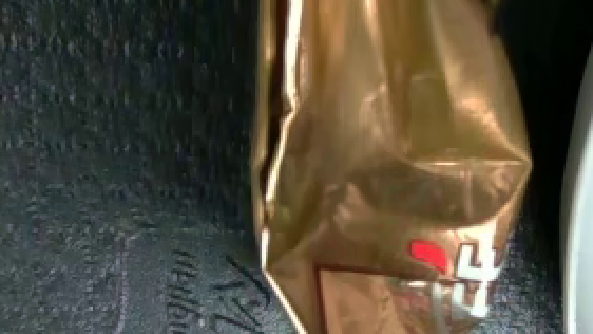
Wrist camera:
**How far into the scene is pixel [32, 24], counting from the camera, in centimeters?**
roughly 9.1 cm

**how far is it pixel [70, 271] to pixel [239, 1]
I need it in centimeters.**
roughly 4.7 cm

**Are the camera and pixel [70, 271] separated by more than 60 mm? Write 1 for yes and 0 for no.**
1

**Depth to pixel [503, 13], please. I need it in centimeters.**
roughly 9.2 cm

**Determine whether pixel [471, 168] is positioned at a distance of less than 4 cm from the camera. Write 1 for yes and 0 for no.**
0

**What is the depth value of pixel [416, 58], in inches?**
roughly 3.3 in

